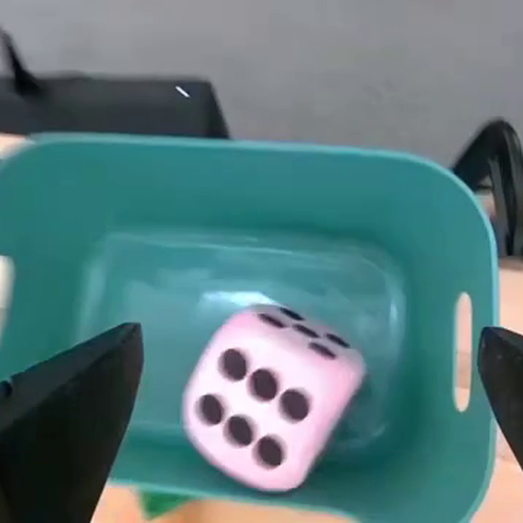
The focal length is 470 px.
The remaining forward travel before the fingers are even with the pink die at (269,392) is 122 mm.
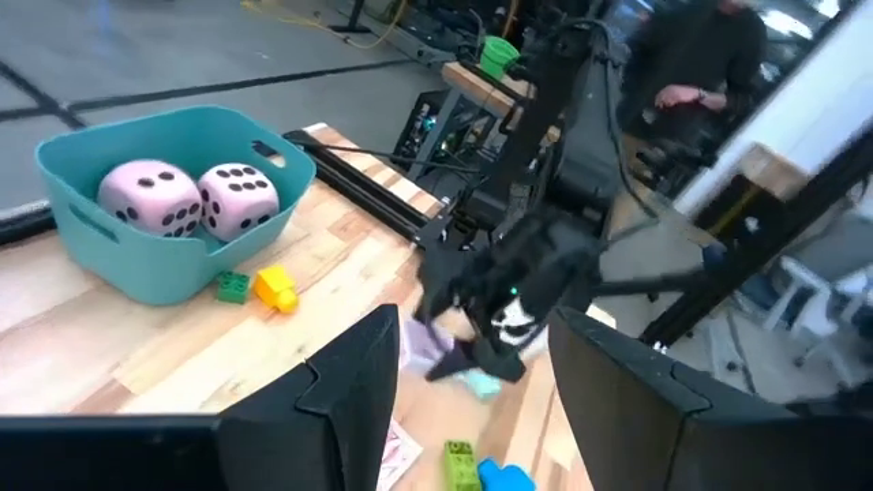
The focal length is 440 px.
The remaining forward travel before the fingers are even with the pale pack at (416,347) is 310 mm.
